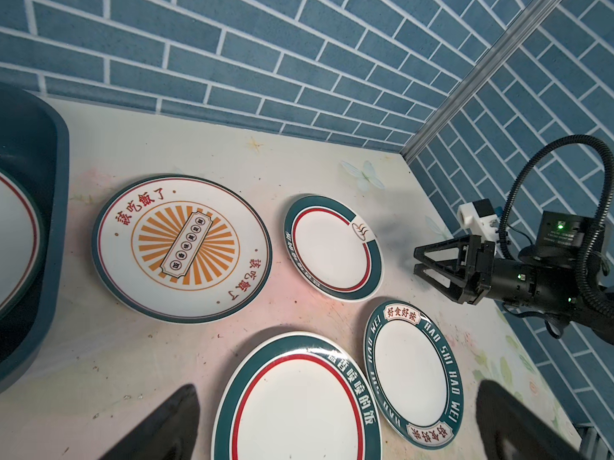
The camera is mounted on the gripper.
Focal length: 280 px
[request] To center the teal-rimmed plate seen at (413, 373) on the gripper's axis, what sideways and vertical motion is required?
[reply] It's 11.7 cm right and 27.3 cm down.
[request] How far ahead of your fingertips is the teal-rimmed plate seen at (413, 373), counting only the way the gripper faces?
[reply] The teal-rimmed plate seen at (413, 373): 22.2 cm.
